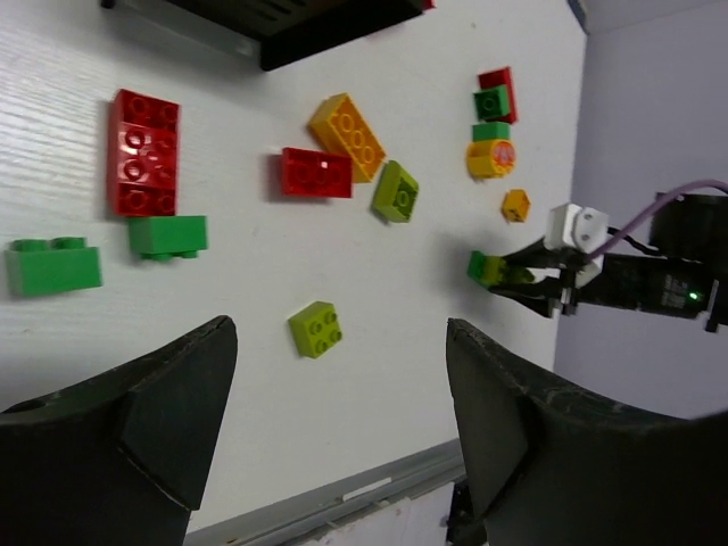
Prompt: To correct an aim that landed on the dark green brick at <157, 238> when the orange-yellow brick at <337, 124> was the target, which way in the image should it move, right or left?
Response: right

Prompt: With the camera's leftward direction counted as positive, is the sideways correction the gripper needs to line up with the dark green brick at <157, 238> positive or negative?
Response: positive

